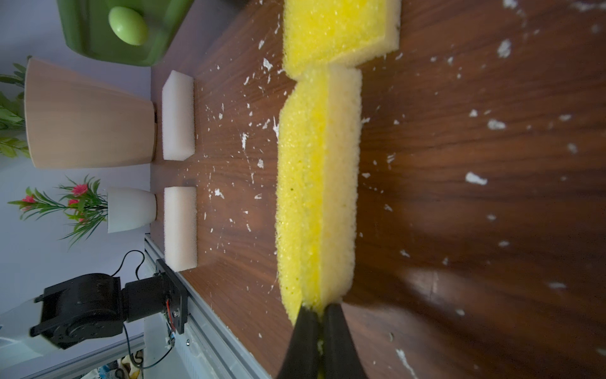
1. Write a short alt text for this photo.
A gripper holds a yellow sponge over a brown tabletop scattered with white bits.
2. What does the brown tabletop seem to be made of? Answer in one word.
Wood
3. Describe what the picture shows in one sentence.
A dark gripper grasps a yellow and white sponge on a messy brown table, with another sponge, two white blocks, potted plants, a green tray and part of a black robotic device also in view.
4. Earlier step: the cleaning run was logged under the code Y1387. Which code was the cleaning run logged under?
Code Y1387
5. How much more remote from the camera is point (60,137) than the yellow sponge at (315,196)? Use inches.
Point (60,137) sits deeper in the scene than the yellow sponge at (315,196), by 12.7 inches.
